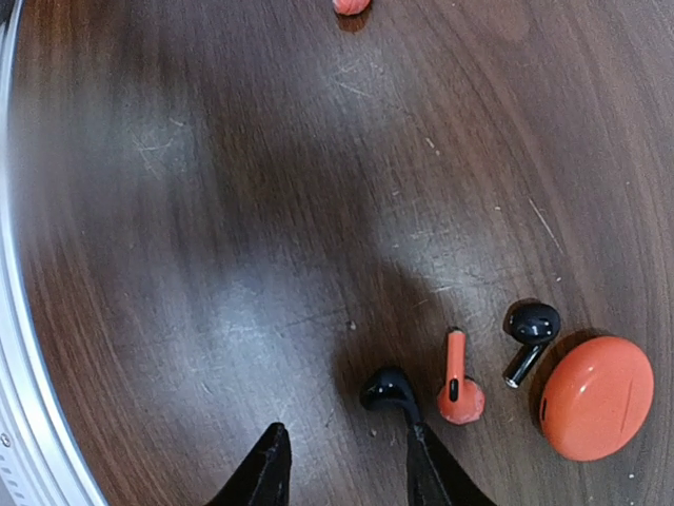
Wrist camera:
Q: Would the small red stemmed earbud near (461, 397) survive a crop that discards the left half of the image?
A: yes
Q: With the camera held level facing north, which way from centre lies the black earbud near (534, 324), east or west?
A: east
Q: Which half of the photo could be discarded by mistake without losing the black earbud near (534, 324), right or left?
A: left
